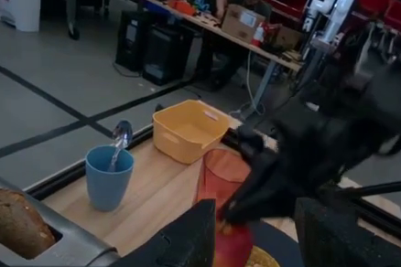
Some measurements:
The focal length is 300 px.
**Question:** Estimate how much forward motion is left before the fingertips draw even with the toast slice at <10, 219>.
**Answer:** 13.2 cm

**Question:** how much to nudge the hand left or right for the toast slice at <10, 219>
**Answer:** left 20.9 cm

